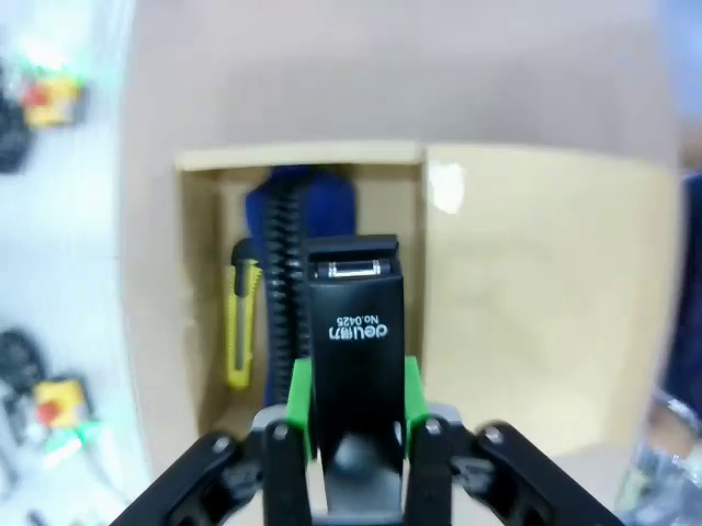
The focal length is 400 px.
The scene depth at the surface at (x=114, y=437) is 55.8 cm.
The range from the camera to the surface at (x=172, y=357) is 38.4 cm.
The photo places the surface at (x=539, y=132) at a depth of 32.6 cm.
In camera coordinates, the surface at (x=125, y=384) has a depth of 53.9 cm.
